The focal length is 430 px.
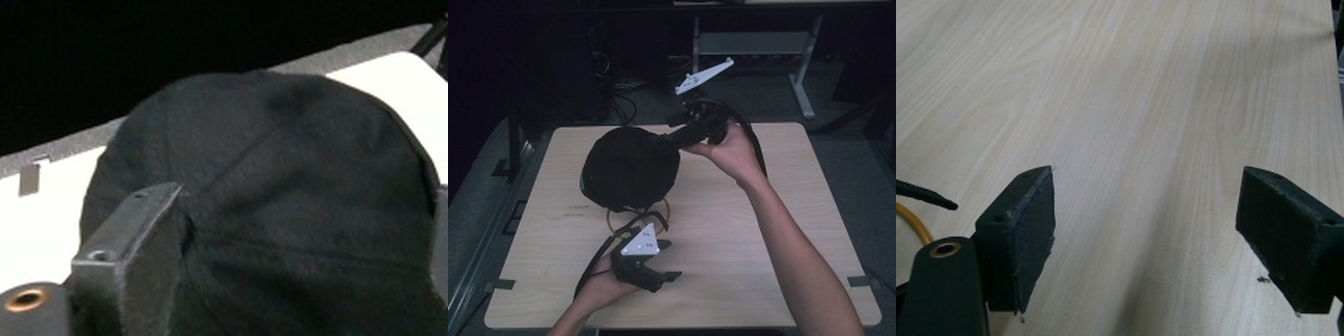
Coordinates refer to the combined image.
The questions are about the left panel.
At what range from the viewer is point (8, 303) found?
0.067 m

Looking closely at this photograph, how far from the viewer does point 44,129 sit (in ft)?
4.022

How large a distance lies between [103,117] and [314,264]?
118.7cm

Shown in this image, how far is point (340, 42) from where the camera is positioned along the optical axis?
132.1cm

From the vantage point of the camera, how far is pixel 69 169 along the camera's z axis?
1.695 feet

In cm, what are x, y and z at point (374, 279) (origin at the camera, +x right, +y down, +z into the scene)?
(4.9, 3.7, 13.6)

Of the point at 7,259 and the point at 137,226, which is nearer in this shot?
the point at 137,226

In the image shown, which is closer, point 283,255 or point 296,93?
point 283,255

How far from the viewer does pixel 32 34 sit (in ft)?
3.357

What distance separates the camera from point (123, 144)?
0.646 ft

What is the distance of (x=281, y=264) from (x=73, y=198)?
0.394 metres

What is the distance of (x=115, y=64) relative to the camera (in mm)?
1143

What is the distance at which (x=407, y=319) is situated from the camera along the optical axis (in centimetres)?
14.1

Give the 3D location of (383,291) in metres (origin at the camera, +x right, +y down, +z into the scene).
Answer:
(0.053, 0.041, 0.137)

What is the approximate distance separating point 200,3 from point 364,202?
103.8cm

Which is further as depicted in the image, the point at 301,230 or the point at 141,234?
the point at 301,230

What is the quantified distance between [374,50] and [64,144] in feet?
3.359

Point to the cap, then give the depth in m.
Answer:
[291,202], 0.141 m
